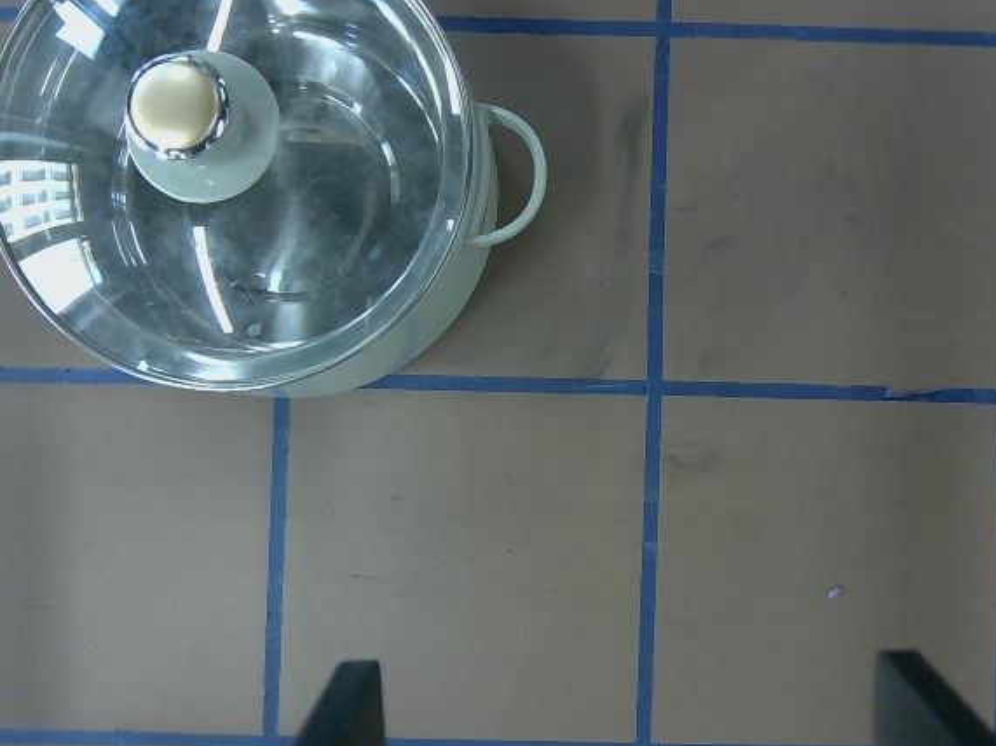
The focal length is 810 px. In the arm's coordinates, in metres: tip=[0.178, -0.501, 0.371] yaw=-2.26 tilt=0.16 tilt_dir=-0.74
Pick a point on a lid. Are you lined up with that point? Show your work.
Lid: at (234, 131)
Spot straight below the gripper: (580, 499)
Error right in the image ≈ -0.150 m
Error up in the image ≈ 0.177 m
Image right, in the arm's axes = (cos(yaw), sin(yaw)) = (cos(-2.26), sin(-2.26)) = (-0.636, -0.772)
Image up, in the arm's axes = (-sin(yaw), cos(yaw)) = (0.772, -0.636)
Move = error right × image right + error up × image up = -0.150 × (-0.636, -0.772) + 0.177 × (0.772, -0.636) = (0.232, 0.003) m
Goal = tip + move = (0.178, -0.501) + (0.232, 0.003) = (0.410, -0.498) m
Length of the move = √(0.232² + 0.003²) = 0.232 m
Lined up (within 0.02 m)? 0.232 ≥ 0.02, so no
